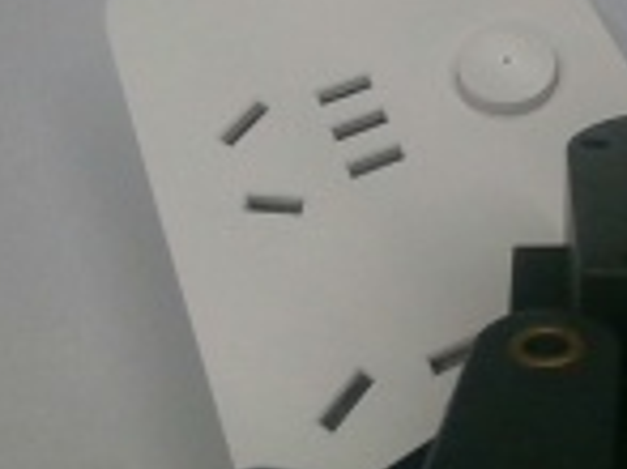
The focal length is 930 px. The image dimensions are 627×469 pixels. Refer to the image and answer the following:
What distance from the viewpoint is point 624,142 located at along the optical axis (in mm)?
91

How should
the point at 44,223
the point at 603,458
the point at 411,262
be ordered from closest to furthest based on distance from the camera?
the point at 603,458
the point at 411,262
the point at 44,223

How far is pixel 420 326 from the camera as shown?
0.12 m

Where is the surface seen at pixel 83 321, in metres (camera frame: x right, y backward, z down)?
(-0.034, -0.160, 0.013)

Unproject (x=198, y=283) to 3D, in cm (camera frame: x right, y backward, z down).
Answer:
(-1.3, -12.4, 0.6)

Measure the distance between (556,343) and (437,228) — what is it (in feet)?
0.16

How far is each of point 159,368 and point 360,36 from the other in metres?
0.06

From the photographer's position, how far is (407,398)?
0.11m

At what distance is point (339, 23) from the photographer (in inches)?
5.40

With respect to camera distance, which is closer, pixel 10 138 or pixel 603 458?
pixel 603 458

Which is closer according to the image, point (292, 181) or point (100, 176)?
point (292, 181)

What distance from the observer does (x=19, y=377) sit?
157mm

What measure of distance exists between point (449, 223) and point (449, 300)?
0.01 meters

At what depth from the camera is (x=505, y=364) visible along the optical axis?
0.07 metres

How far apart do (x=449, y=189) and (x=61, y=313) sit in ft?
0.23

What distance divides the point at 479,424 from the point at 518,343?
0.01 metres

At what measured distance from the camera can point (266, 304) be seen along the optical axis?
12.1 cm

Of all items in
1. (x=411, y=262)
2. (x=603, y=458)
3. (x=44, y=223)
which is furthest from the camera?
(x=44, y=223)

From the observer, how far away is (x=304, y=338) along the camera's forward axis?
11.8 centimetres

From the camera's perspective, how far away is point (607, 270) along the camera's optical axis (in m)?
0.07

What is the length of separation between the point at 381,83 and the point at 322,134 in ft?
0.04

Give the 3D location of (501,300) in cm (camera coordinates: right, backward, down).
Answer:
(2.3, -11.4, 0.8)

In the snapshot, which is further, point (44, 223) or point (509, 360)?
point (44, 223)
